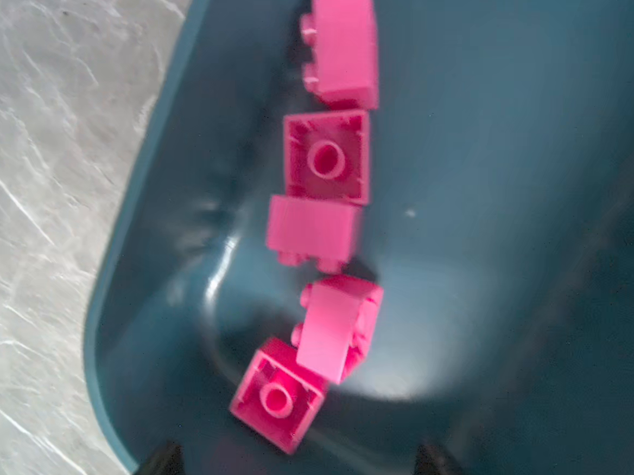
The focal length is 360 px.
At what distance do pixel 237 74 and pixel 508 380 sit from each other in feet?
0.507

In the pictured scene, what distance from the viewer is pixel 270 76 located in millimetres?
153

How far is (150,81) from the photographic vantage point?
183 mm

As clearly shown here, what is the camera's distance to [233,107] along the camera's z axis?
14.0 cm

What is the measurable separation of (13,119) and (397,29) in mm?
209

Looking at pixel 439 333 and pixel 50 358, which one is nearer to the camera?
pixel 439 333

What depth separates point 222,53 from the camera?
0.401 ft

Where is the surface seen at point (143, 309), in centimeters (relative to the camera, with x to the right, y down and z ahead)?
(-7.1, 2.7, 14.5)

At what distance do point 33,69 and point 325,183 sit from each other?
0.177 m

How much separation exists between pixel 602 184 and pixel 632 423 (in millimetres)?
81

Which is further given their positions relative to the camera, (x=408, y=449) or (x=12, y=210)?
(x=12, y=210)

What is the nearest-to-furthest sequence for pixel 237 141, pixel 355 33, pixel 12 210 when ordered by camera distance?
pixel 355 33 → pixel 237 141 → pixel 12 210

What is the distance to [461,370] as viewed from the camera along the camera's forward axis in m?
0.158

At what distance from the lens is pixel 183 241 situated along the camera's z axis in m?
0.152

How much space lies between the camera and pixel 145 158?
0.378 ft

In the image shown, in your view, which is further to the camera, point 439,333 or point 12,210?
point 12,210

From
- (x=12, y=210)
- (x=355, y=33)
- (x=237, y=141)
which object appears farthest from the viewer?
(x=12, y=210)

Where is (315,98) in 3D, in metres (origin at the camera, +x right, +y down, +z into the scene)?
(-0.001, -0.055, 0.159)

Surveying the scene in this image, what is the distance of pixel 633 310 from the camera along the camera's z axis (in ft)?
0.376

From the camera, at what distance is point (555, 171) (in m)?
0.144

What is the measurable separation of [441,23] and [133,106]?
14.8cm

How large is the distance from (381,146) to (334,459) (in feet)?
0.440

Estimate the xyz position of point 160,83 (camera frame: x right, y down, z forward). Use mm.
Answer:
(-78, -72, 182)
